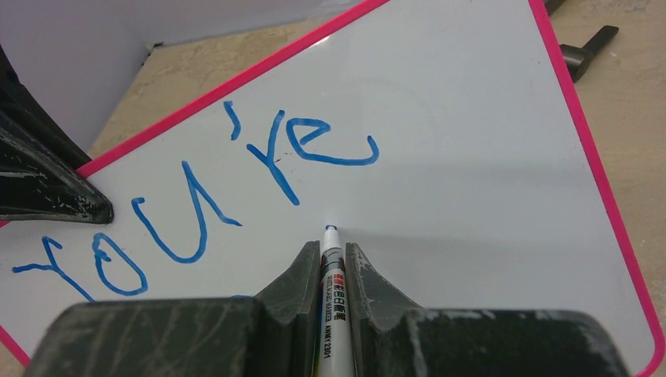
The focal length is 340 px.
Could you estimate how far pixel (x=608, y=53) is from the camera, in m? 0.350
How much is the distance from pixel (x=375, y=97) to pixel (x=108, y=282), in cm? 17.0
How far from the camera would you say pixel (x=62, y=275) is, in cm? 18.2
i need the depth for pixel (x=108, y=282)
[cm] 18.2
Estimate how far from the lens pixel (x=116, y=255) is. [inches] 7.0
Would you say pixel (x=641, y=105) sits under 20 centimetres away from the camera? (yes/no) no
